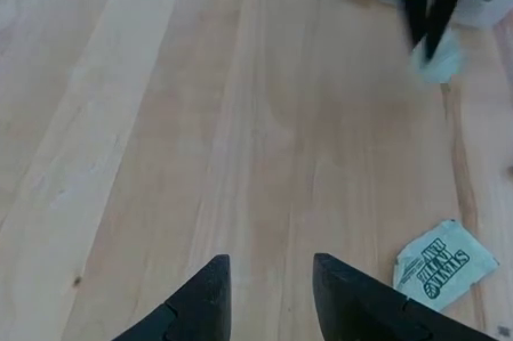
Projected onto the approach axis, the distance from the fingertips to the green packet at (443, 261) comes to 0.064 metres.
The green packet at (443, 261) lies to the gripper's right.
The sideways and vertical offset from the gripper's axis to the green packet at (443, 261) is 0.093 metres to the right and 0.035 metres down.
